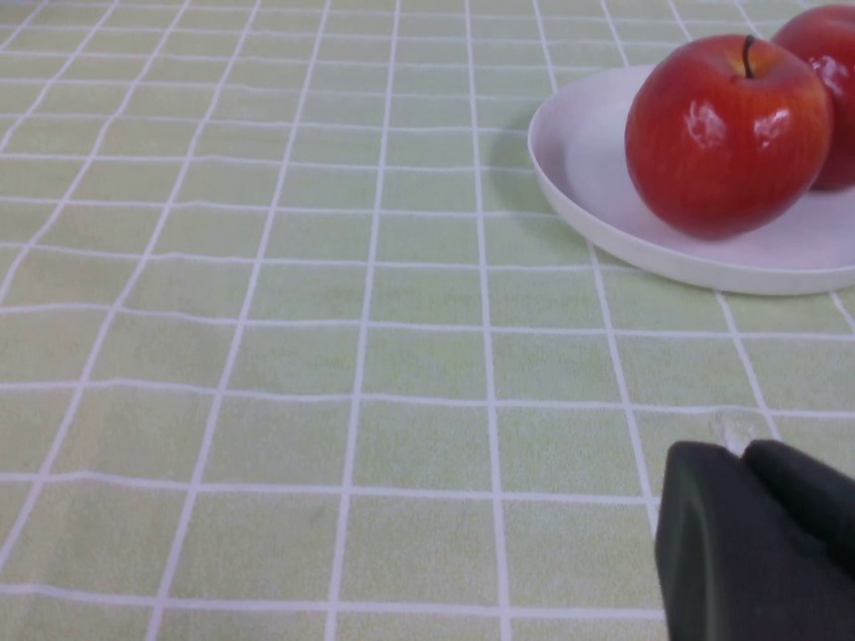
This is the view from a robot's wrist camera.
open gripper how much for the apple near [728, 130]? Answer: 7.8 centimetres
